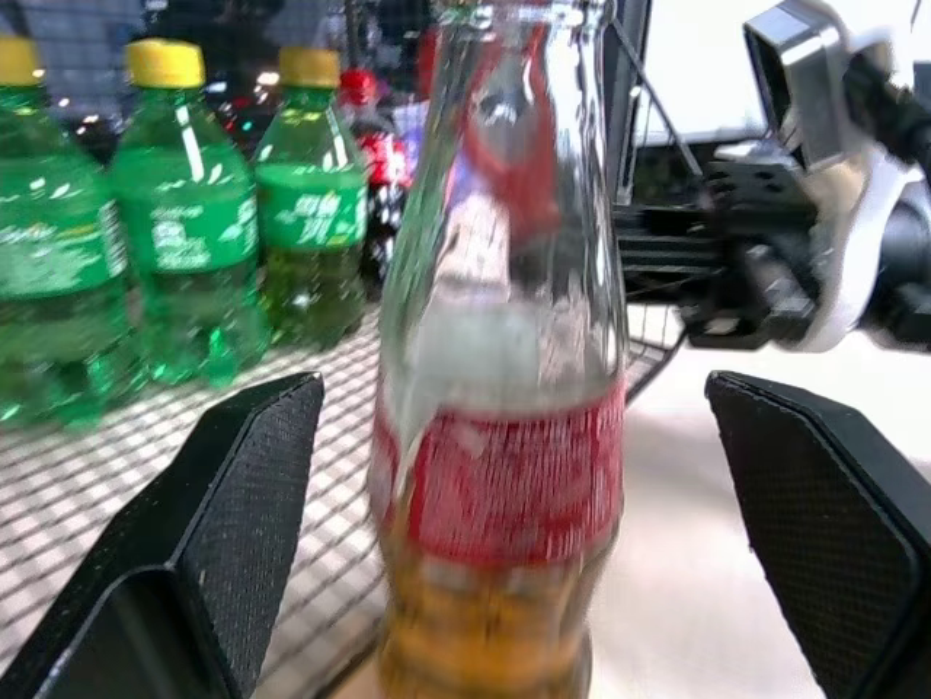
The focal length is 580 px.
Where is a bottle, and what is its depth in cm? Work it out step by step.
Position in the image: (179, 175)
Opposite edges: (154, 39), (222, 385)
Size in the image = √((222 - 154)² + (385 - 39)²) = 353 px
Real size ≈ 16.5 cm
Distance from the camera = focal length · real size / size in the image = 580 · 16.5 / 353 = 27.1 cm
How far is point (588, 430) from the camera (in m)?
0.09
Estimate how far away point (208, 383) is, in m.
0.30
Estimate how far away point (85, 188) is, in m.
0.24
